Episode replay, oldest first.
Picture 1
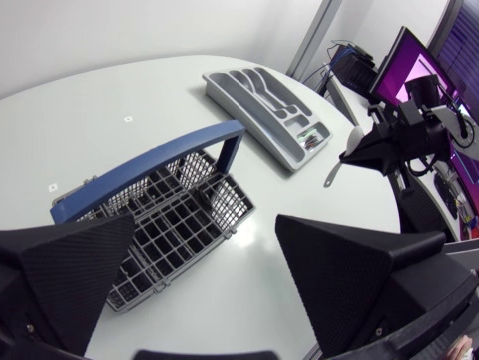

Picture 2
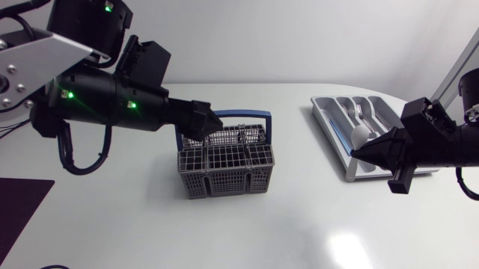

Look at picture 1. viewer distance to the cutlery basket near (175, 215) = 10 inches.
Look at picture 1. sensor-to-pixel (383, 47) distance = 59 inches.
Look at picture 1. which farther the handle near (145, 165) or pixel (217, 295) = Pixel (217, 295).
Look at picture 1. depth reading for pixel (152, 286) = 8 inches.
